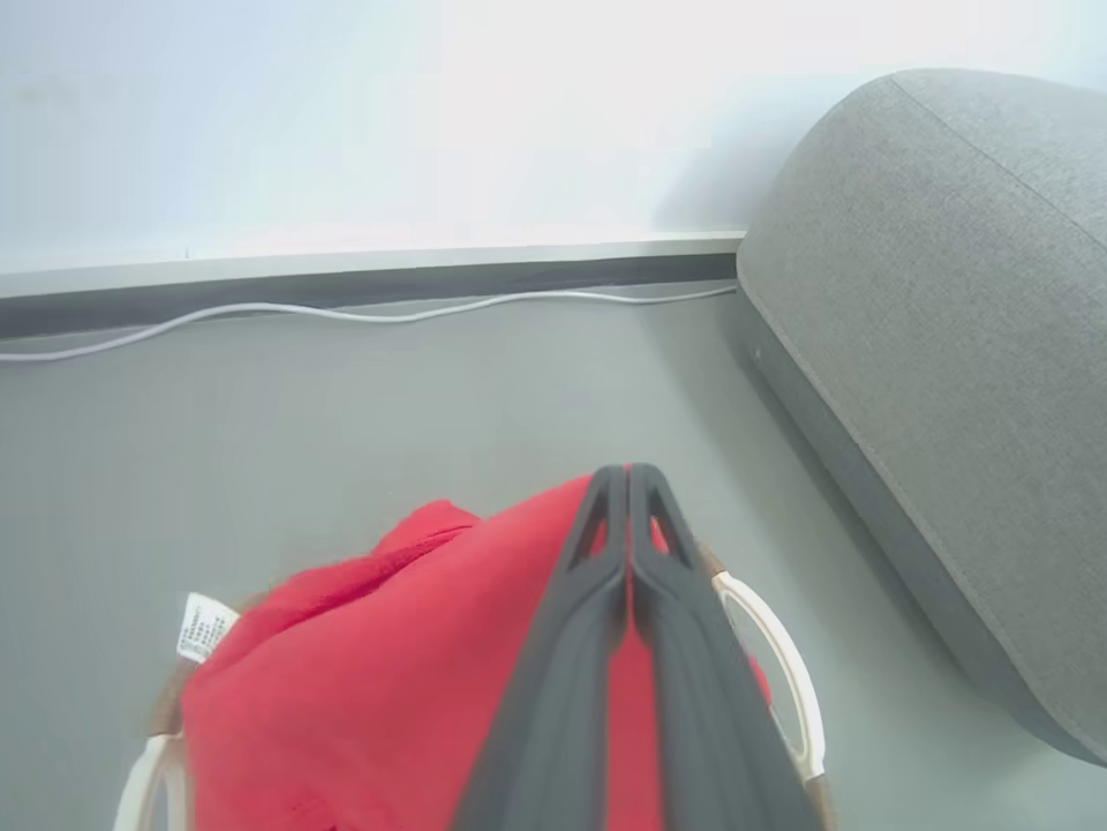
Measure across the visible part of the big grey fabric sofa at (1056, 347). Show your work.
Physical span ≈ 52.0 cm
Endpoints: (1056, 85), (1056, 747)
Span in pixels = 747 - 85 = 662 px
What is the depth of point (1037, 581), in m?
0.373
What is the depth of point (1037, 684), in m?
0.383
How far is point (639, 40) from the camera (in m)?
0.496
